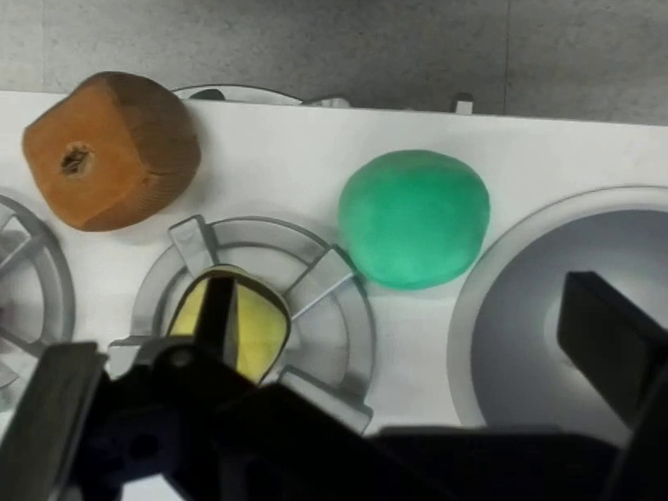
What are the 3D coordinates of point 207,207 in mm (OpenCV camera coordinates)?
(-70, -24, 329)

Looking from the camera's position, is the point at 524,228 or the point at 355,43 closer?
the point at 524,228

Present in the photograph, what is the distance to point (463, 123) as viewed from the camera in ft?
1.00

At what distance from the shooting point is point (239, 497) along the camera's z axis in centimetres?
9.8

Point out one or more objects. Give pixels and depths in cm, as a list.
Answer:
- burner (320, 281): 29.6 cm
- plushie (413, 219): 25.9 cm
- brown toy (111, 156): 27.4 cm
- table (267, 144): 32.1 cm
- yellow toy (262, 324): 26.3 cm
- sink (519, 308): 30.7 cm

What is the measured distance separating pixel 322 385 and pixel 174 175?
130mm

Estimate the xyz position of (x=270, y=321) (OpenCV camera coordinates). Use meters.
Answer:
(-0.028, 0.032, 0.265)

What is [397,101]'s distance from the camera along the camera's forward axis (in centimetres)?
75.8

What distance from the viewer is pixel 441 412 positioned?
0.32 m

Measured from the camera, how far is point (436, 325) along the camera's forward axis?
316mm

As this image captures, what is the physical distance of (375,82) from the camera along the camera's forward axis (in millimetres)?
761

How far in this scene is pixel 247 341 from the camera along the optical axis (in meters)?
0.26

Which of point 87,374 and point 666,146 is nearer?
point 87,374

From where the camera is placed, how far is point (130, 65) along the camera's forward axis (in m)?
0.81

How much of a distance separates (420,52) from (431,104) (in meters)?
0.07

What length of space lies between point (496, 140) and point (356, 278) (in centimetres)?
9.9

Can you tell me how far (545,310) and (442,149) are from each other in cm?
9.5

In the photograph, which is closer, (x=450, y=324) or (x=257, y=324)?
(x=257, y=324)
